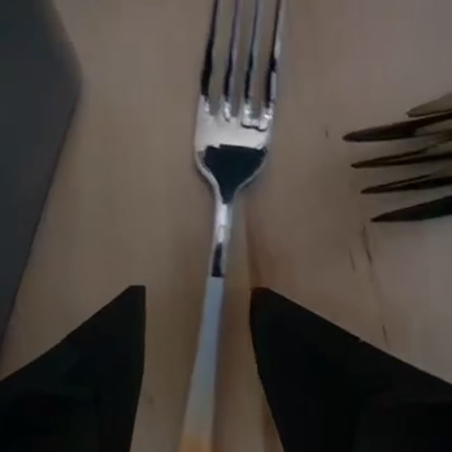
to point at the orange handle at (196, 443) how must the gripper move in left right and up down Left 0.3 cm, down 2.9 cm.
